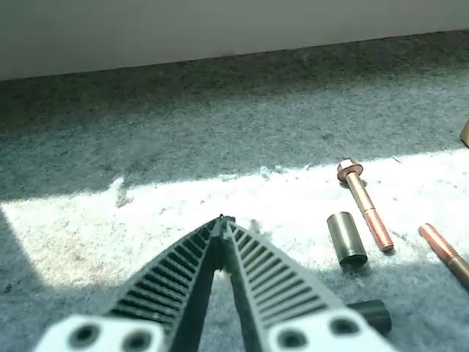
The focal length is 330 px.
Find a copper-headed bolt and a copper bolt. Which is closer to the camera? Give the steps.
Copper-headed bolt: at (349, 169), depth ≈ 25.4 cm
Copper bolt: at (458, 265), depth ≈ 20.4 cm
Compare the depths: 20.4 < 25.4
Answer: copper bolt
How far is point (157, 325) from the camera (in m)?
0.079
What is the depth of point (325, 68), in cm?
38.3
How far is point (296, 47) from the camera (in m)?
0.421
